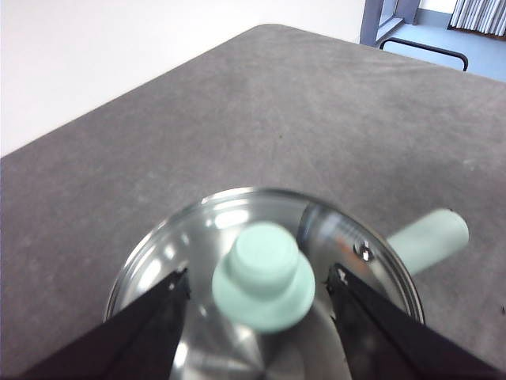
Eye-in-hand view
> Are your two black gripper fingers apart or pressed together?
apart
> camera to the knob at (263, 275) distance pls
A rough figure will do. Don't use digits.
fifteen centimetres
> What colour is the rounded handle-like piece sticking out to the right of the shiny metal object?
It is pale mint green.
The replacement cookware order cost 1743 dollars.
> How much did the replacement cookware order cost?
1743 dollars
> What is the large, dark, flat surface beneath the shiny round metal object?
a tabletop
